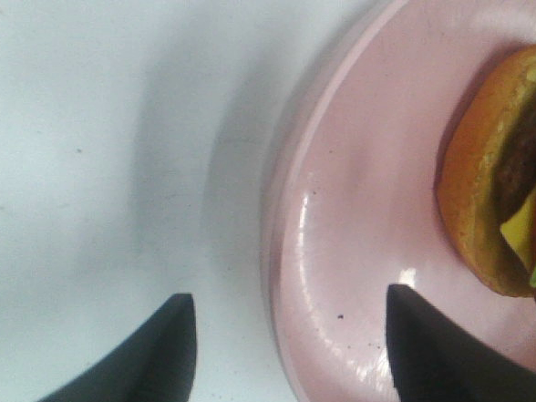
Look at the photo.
Operator: Camera distance of the burger? Reply in plain English.
Robot: The depth of the burger is 6.6 in.
Operator: How far past the fingertips, in the pointing direction, is the pink plate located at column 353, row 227? Reply in plain English.
Robot: The pink plate lies ahead of the gripper tips, along the gripper axis, by 2.5 in.
Operator: Is it a move to the right to line the TCP up with the pink plate? (Y/N)
Robot: Y
Operator: How far sideways must you move the gripper to be aligned with the burger? Reply in plain English.
Robot: The lateral offset of the burger from the gripper fingertips is 3.2 in to the right.
